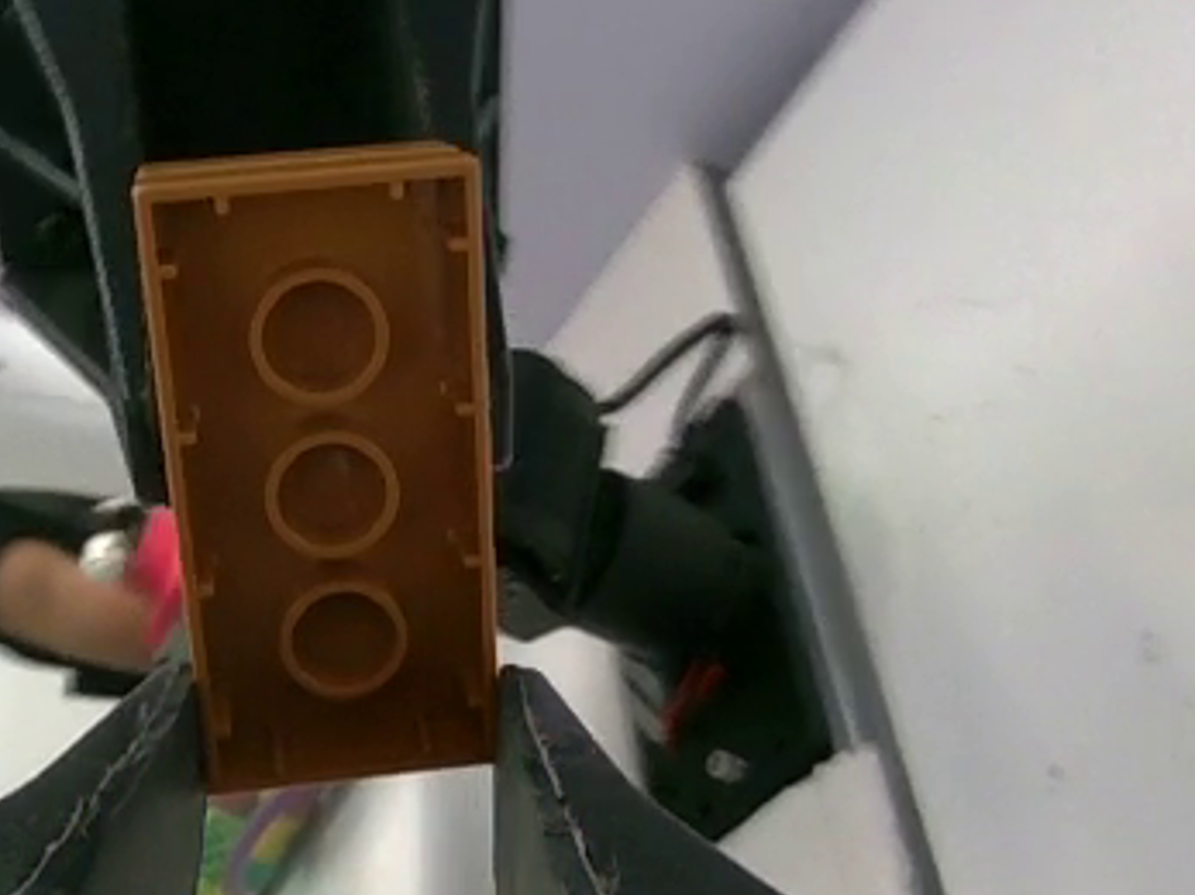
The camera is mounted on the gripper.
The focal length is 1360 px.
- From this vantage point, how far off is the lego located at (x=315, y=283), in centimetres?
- 12.4 cm
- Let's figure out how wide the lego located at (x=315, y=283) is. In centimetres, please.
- 3.1 cm
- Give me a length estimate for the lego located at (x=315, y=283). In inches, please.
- 2.5 in
